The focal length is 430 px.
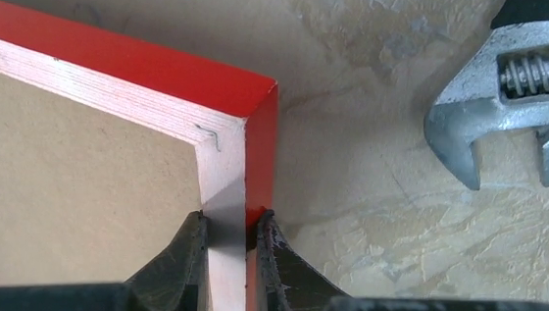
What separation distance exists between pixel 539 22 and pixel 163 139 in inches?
4.58

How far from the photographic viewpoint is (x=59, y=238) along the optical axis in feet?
0.756

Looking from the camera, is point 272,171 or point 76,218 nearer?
point 272,171

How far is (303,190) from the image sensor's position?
0.682 feet

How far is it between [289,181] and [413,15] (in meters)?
0.094

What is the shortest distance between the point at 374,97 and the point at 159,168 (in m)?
0.086

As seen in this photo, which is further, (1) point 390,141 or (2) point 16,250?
(2) point 16,250

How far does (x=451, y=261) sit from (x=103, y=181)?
15.4 centimetres

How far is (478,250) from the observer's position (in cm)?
18.6

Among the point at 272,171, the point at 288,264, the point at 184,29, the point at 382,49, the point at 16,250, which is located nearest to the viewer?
the point at 288,264

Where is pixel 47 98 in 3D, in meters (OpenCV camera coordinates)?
(-0.083, -0.021, 0.149)

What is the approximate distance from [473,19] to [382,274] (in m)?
0.127

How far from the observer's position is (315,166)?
0.198 meters

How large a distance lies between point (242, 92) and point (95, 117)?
2.49 inches

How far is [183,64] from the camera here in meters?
0.116

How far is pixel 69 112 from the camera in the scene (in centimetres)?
14.8

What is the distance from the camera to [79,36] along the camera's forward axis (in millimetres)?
124

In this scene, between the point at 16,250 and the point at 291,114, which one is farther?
the point at 16,250

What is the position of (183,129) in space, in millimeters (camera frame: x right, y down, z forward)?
(-24, -7, 111)

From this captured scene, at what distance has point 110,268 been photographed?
0.223 meters

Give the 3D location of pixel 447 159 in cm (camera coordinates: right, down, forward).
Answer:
(6.1, 0.1, 15.7)

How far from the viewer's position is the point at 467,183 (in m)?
0.160

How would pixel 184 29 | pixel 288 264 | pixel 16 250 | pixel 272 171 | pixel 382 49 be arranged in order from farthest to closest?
pixel 16 250 > pixel 184 29 > pixel 382 49 > pixel 272 171 > pixel 288 264
